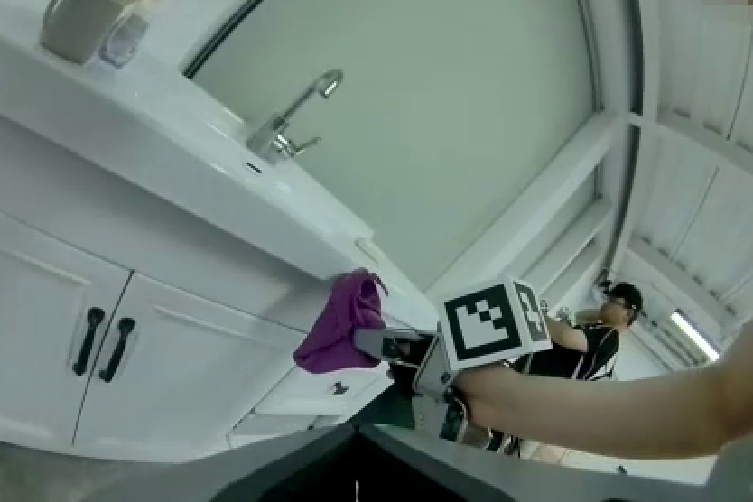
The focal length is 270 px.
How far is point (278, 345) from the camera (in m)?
0.410
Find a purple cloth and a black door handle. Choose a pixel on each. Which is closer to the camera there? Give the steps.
Purple cloth: at (354, 302), depth ≈ 31.1 cm
Black door handle: at (125, 324), depth ≈ 25.9 cm
Comparison: 25.9 < 31.1
Answer: black door handle
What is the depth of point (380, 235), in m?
1.205
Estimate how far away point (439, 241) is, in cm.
142.0
